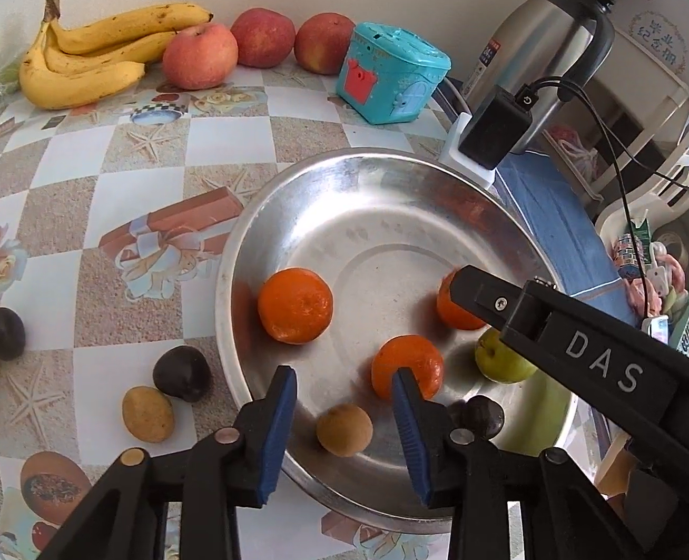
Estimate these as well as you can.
| farther item, the charger located at x=496, y=132 vs the green fruit located at x=499, y=364 | the charger |
| the brown kiwi-like fruit located at x=344, y=430/the dark plum located at x=480, y=416 closer to camera | the brown kiwi-like fruit |
| the teal toy house located at x=393, y=74 distance to camera | 9.2 inches |
